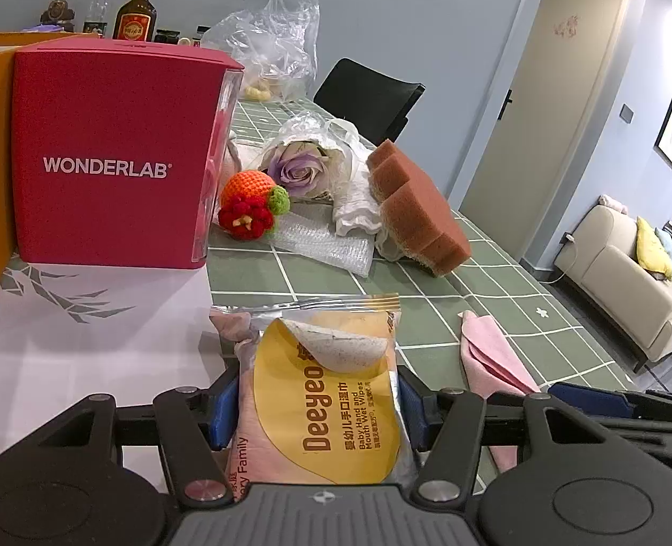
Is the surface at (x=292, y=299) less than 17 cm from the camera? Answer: No
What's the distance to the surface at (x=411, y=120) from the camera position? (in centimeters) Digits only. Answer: 131.5
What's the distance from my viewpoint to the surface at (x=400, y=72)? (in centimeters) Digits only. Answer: 118.9
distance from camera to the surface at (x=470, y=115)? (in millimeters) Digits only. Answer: 1392
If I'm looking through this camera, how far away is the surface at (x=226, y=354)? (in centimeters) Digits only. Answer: 17.3
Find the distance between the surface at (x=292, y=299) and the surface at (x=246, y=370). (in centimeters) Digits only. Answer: 10.3
